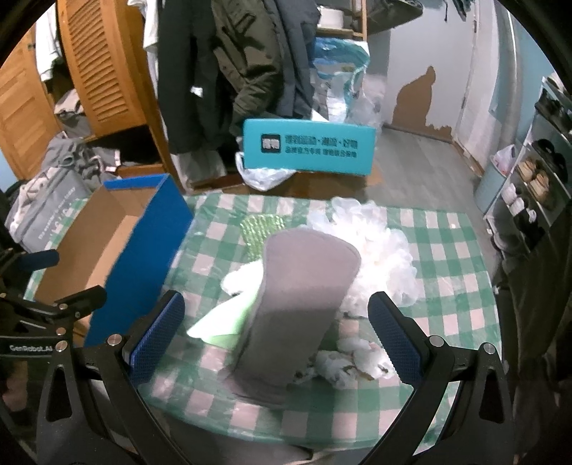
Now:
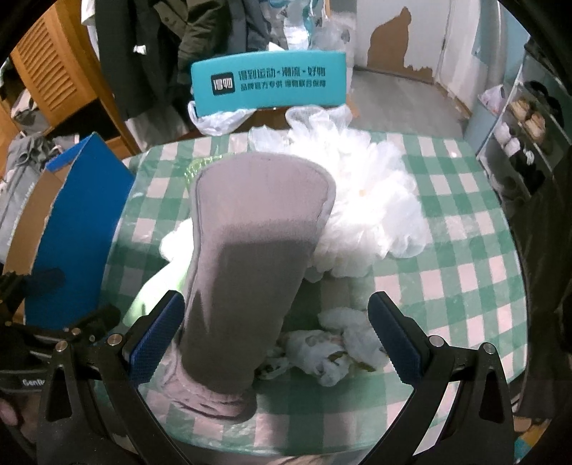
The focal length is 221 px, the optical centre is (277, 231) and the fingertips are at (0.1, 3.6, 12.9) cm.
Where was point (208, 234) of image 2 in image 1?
[272, 283]
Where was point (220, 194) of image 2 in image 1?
[287, 256]
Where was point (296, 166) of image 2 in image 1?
[339, 246]
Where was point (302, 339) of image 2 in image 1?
[326, 355]
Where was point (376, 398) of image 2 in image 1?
[372, 404]
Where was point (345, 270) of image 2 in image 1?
[359, 312]
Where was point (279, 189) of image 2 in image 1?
[325, 259]
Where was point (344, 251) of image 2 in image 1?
[360, 299]
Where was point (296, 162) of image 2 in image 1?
[339, 243]
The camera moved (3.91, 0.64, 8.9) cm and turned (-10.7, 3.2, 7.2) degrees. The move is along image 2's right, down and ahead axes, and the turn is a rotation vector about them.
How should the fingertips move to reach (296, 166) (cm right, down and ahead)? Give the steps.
Same point in image 1: (339, 246)
Lens distortion: small
With the camera's turn undone = (339, 246) rotated by (10.7, -3.2, -7.2) degrees = (325, 198)
Disparity in y = 198 - 166 = 32 px
Pixels from centre = 198 - 231 = -33 px
Depth = (focal length * move down - pixels from centre * move ahead) / disparity = (221 * 0.64 - (-33) * 8.9) / 32 = (141.44 - (-293.7)) / 32 = 435.14 / 32 = 13.6 cm
Right of the camera ≈ 1.3 cm
Down from the camera ≈ -4.1 cm
From the fingertips = (right, down, depth) - fingertips = (1.3, -4.1, 13.6) - (0.1, 3.6, 12.9) = (1.2, -7.7, 0.7) cm
If I closed now, would that point be between the fingertips? no
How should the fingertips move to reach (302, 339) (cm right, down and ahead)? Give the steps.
Same point in image 1: (326, 355)
Lens distortion: too large to triangulate
Depth ≈ 16.0 cm
Right of the camera ≈ 2.0 cm
Down from the camera ≈ 8.6 cm
From the fingertips = (right, down, depth) - fingertips = (2.0, 8.6, 16.0) - (0.1, 3.6, 12.9) = (1.9, 5.0, 3.1) cm
If I closed now, would that point be between the fingertips? no
